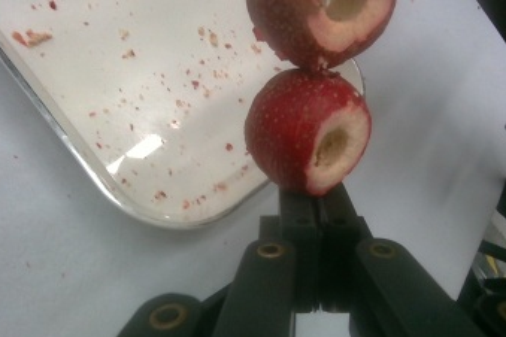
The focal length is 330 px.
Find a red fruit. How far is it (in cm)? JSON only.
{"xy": [308, 123], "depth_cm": 7.9}
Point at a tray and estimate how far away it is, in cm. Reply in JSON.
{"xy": [141, 73], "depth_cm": 13.3}
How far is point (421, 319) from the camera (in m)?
0.052
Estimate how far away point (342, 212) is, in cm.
8.6
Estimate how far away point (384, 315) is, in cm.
5.7
